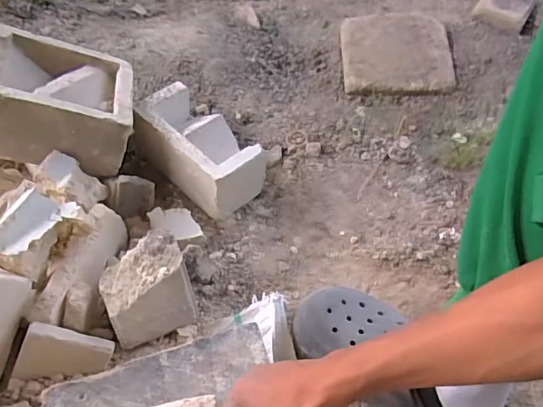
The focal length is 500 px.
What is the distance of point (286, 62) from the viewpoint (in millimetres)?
1008

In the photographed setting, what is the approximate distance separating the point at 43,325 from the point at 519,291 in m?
0.506

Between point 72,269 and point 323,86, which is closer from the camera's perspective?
point 72,269

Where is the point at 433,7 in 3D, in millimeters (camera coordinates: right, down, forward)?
(367, -444, 1147)

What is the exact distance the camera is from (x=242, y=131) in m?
0.876

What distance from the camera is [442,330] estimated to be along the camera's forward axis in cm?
36.3

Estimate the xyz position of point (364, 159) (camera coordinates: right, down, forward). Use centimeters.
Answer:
(15.8, -7.4, 84.8)

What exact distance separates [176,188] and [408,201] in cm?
37.3

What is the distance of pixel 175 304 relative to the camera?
63.0 cm

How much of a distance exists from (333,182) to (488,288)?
47.4 centimetres

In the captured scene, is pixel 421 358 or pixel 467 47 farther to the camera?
pixel 467 47

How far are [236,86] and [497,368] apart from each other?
0.717 m

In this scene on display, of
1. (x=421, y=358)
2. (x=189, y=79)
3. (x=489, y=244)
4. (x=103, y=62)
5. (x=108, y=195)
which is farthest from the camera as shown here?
(x=189, y=79)

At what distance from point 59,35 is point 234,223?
52.7 centimetres

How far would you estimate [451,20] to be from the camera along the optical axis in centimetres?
104.4

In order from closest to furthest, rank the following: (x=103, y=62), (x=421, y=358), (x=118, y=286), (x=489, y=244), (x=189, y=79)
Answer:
(x=421, y=358) → (x=489, y=244) → (x=118, y=286) → (x=103, y=62) → (x=189, y=79)

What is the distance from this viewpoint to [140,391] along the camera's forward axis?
1.784ft

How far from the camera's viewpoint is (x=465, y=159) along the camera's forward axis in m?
0.840

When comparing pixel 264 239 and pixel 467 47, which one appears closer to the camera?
pixel 264 239

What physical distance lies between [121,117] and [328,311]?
1.250 ft

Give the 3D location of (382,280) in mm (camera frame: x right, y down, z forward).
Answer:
(160, 111, 716)

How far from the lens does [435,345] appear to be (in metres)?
0.362

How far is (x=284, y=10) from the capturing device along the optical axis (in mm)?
1150
